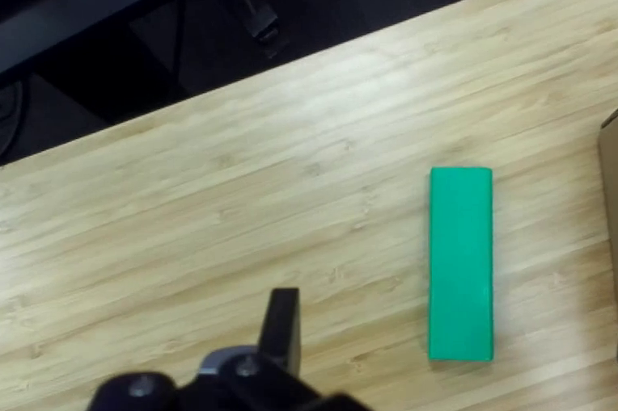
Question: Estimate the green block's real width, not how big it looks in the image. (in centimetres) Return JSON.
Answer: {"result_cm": 2.9}

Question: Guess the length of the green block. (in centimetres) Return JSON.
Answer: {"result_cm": 9.0}

